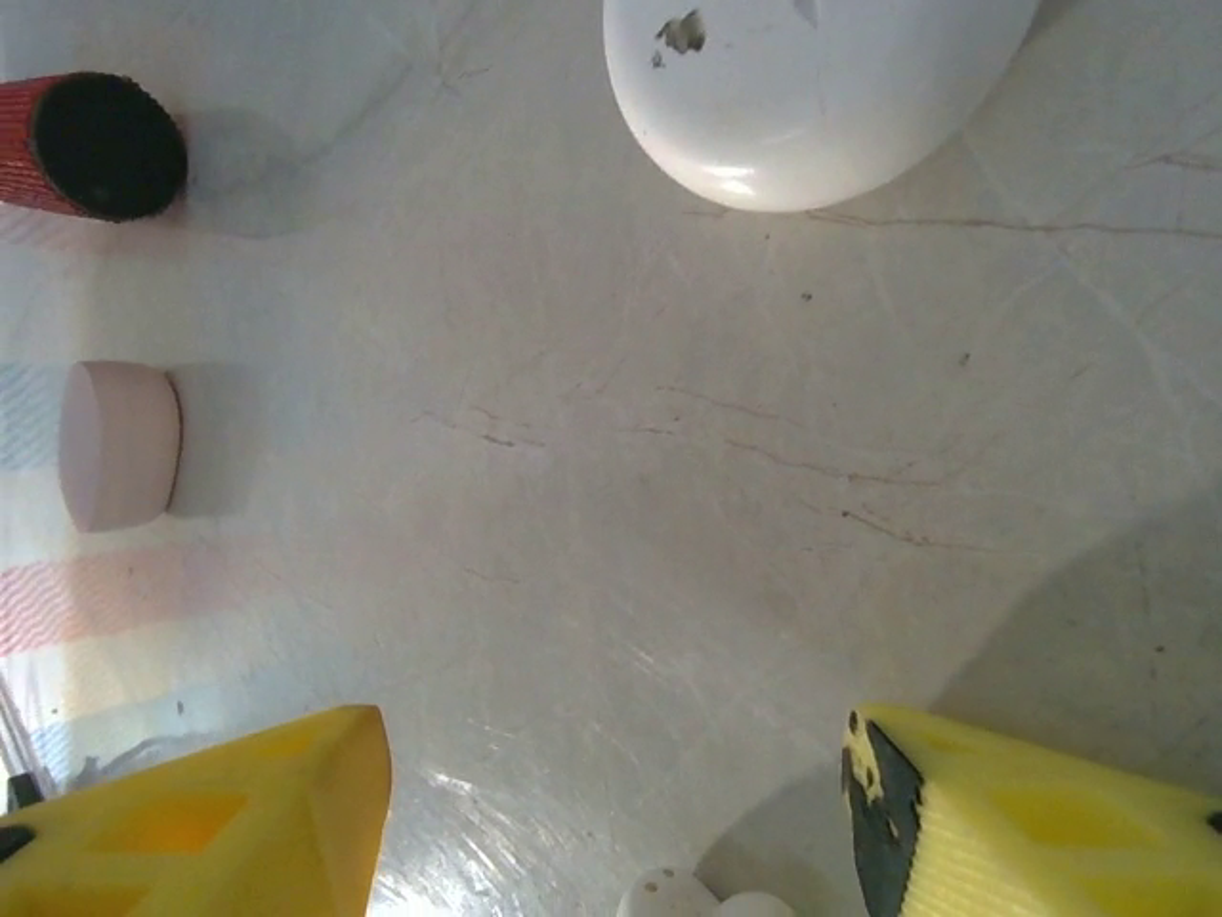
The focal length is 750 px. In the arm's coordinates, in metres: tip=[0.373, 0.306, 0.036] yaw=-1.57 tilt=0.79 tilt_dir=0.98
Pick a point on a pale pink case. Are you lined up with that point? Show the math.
Pale pink case: at (119, 444)
Going straight down, the gripper lands at: (716, 691)
Offset right in the image ≈ -0.203 m
Offset up in the image ≈ 0.036 m
Image right, in the arm's axes = (cos(yaw), sin(yaw)) = (cos(-1.57), sin(-1.57)) = (0.001, -1.000)
Image up, in the arm's axes = (-sin(yaw), cos(yaw)) = (1.000, 0.001)
Move = offset right × image right + offset up × image up = -0.203 × (0.001, -1.000) + 0.036 × (1.000, 0.001) = (0.036, 0.203) m
Goal = tip + move = (0.373, 0.306) + (0.036, 0.203) = (0.409, 0.509) m
Distance to move = √(0.036² + 0.203²) = 0.206 m
Lined up (within 0.02 m)? 0.206 ≥ 0.02, so no
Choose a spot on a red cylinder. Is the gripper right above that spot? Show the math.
Red cylinder: at (86, 144)
Going straight down, the gripper lands at: (716, 691)
Offset right in the image ≈ -0.180 m
Offset up in the image ≈ 0.117 m
Image right, in the arm's axes = (cos(yaw), sin(yaw)) = (cos(-1.57), sin(-1.57)) = (0.001, -1.000)
Image up, in the arm's axes = (-sin(yaw), cos(yaw)) = (1.000, 0.001)
Move = offset right × image right + offset up × image up = -0.180 × (0.001, -1.000) + 0.117 × (1.000, 0.001) = (0.117, 0.180) m
Goal = tip + move = (0.373, 0.306) + (0.117, 0.180) = (0.490, 0.486) m
Distance to move = √(0.117² + 0.180²) = 0.215 m
Lined up (within 0.02 m)? 0.215 ≥ 0.02, so no
